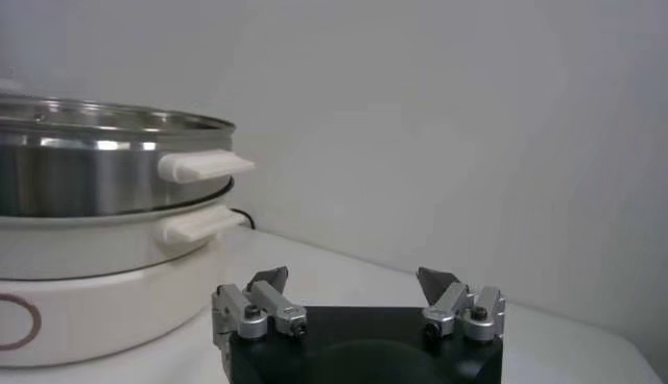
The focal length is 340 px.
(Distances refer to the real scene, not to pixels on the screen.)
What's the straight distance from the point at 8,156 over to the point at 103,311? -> My estimate is 0.148 m.
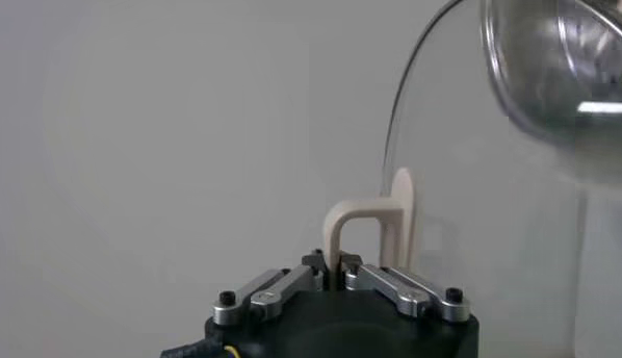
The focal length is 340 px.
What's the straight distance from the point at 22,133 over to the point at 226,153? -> My estimate is 0.377 m.
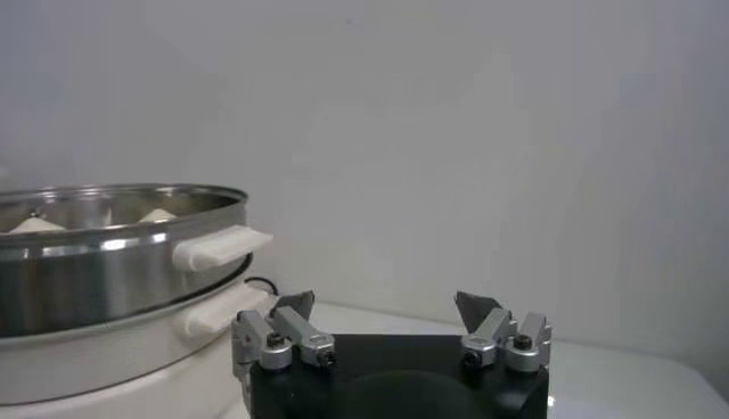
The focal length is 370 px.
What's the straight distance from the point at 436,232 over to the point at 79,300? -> My estimate is 0.446 m.
